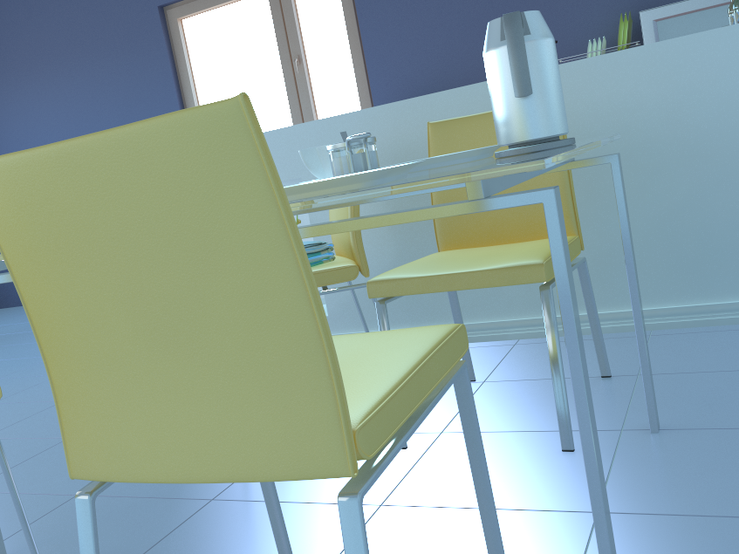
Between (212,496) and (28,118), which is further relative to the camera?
(28,118)

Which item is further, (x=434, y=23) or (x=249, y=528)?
(x=434, y=23)

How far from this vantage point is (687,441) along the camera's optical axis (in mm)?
1489

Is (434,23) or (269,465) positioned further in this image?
(434,23)

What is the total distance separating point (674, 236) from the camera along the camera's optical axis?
2209 millimetres

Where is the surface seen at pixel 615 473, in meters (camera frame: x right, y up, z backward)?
(0.44, -0.35, -1.41)

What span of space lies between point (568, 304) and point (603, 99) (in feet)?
4.76

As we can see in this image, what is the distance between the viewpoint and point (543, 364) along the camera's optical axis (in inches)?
84.2

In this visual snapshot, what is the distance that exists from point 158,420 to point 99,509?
40.0 inches

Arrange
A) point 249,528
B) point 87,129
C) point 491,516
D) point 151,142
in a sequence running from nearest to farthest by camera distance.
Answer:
point 151,142
point 491,516
point 249,528
point 87,129

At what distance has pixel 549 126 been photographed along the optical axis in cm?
125

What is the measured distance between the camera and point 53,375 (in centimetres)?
86

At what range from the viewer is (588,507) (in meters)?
1.30

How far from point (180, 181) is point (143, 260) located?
98 mm

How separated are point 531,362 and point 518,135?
1.05m

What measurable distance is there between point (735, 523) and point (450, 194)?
1017 mm

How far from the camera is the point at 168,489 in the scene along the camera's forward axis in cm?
171

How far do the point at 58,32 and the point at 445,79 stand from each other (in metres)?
3.08

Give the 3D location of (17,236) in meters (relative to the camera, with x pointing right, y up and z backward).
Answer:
(-0.36, 0.04, -0.78)

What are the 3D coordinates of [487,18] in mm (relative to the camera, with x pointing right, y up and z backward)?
(675, 1483, -4440)

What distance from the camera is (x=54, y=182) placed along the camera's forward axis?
0.72 meters

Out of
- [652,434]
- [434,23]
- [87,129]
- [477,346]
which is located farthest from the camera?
[87,129]

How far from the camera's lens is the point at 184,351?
76 centimetres
